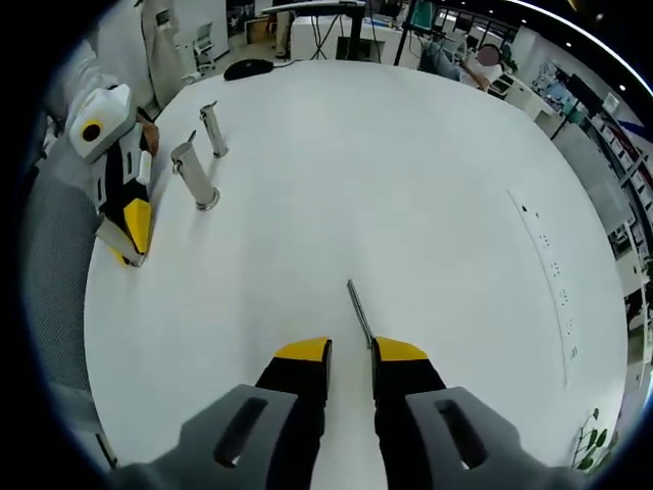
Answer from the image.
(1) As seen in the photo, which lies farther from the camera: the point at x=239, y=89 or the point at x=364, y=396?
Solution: The point at x=239, y=89.
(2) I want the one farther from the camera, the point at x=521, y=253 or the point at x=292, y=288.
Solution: The point at x=521, y=253.
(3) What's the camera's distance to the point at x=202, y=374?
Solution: 0.113 m.
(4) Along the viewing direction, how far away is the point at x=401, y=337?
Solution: 0.142 m.
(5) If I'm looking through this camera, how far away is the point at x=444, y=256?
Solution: 0.175 m.
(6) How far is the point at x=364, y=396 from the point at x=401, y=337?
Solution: 0.051 m.
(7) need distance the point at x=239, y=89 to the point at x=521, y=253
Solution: 0.519 m.
